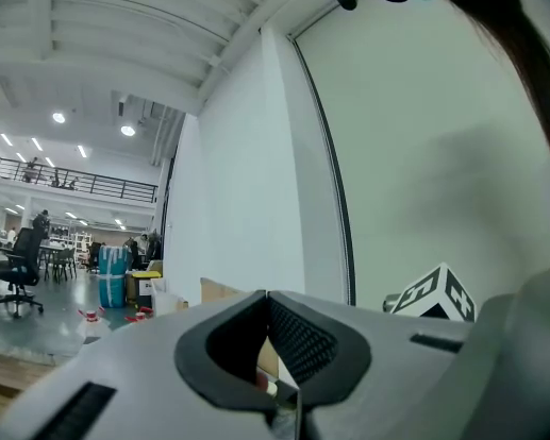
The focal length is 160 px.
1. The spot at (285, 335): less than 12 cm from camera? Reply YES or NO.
YES.
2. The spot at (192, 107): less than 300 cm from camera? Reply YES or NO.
YES.
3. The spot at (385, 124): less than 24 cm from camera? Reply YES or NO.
NO.
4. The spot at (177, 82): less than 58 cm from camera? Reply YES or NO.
NO.
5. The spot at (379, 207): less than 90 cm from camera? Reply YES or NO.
YES.
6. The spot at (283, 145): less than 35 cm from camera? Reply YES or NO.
NO.
